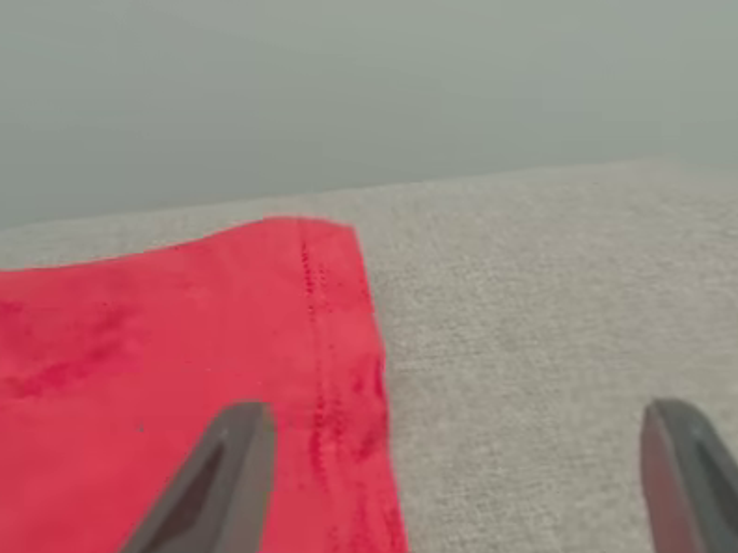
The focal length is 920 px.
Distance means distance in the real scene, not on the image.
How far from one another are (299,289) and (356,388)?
0.044 meters

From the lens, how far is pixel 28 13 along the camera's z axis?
1.851 ft

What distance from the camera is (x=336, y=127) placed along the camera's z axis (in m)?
0.612

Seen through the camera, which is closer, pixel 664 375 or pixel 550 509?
pixel 550 509

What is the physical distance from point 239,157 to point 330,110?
2.68 inches

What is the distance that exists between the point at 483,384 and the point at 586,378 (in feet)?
0.089

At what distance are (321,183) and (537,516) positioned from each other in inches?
17.99

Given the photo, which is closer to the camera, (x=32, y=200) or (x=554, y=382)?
(x=554, y=382)

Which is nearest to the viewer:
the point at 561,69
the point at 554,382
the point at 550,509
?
the point at 550,509

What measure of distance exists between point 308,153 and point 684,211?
0.334m

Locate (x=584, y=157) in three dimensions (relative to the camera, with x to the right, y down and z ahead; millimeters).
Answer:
(147, -82, 629)

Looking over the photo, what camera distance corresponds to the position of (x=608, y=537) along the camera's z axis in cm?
18.9

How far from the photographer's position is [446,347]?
25.0 centimetres

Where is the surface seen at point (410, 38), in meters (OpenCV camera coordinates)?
(0.026, -0.148, 0.583)

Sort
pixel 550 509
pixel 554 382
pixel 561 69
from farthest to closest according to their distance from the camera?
pixel 561 69 > pixel 554 382 > pixel 550 509

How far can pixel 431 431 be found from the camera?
0.220 metres

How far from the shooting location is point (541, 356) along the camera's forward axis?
246 mm

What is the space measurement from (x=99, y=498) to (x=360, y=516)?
5.5cm

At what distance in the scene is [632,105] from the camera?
612mm

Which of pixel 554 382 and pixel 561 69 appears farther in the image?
pixel 561 69

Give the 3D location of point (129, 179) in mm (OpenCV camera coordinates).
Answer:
(-156, -62, 622)

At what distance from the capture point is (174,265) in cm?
26.7

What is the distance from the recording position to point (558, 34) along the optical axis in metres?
0.586
